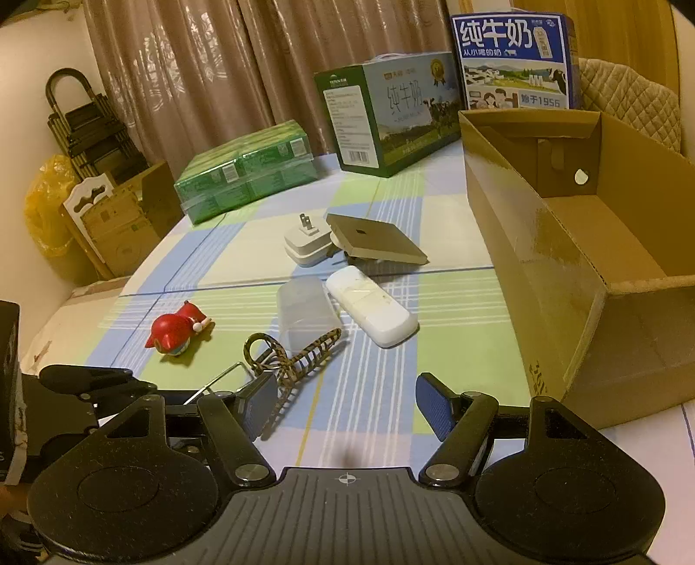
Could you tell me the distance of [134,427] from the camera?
69mm

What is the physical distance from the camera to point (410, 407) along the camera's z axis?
219 mm

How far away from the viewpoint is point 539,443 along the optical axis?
6.0cm

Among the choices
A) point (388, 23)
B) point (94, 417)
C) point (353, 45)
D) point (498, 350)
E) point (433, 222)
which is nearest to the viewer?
point (94, 417)

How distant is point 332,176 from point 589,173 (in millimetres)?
450

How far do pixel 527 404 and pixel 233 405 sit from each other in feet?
0.635

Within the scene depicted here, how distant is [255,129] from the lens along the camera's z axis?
1451mm

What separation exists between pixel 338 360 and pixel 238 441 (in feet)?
0.665

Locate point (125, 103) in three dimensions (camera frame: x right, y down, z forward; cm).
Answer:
(-132.7, -119.6, 135.3)

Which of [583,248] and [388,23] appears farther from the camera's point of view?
[388,23]

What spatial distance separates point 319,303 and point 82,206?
58.56 inches

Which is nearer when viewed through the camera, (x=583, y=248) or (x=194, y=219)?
(x=583, y=248)

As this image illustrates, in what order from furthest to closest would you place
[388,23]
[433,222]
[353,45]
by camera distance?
[353,45] > [388,23] > [433,222]

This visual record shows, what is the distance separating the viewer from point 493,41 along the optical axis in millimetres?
393

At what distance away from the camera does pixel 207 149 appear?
1521mm

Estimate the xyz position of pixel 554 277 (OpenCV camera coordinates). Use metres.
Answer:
(0.104, -0.012, 0.139)

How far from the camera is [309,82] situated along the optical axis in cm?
122.9

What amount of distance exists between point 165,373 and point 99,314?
1.085 meters

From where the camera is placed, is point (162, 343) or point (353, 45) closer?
point (162, 343)

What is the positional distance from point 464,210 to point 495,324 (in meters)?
0.203

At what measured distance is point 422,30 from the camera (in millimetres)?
1030

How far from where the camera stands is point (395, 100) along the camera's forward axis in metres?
0.463

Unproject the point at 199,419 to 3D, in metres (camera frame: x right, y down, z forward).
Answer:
(-0.042, 0.033, 0.082)
